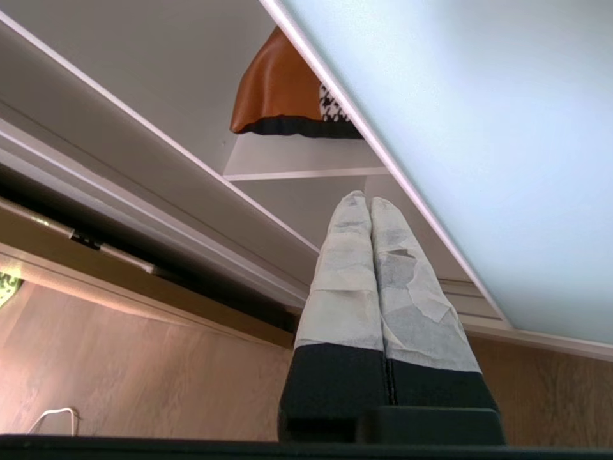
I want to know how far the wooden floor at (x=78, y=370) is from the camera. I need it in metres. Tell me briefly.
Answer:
Estimated at 1.673 m.
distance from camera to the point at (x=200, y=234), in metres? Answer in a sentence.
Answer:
I'd say 0.750 m.
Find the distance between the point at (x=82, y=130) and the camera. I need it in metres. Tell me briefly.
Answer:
About 0.592 m.
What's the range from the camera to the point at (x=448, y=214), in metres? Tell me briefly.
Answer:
Around 0.423 m.
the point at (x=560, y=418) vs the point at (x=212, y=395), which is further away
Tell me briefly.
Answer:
The point at (x=212, y=395).
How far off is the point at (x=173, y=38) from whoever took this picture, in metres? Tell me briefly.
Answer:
0.662 m from the camera.
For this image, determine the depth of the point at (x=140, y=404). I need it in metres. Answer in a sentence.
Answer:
The depth is 1.391 m.
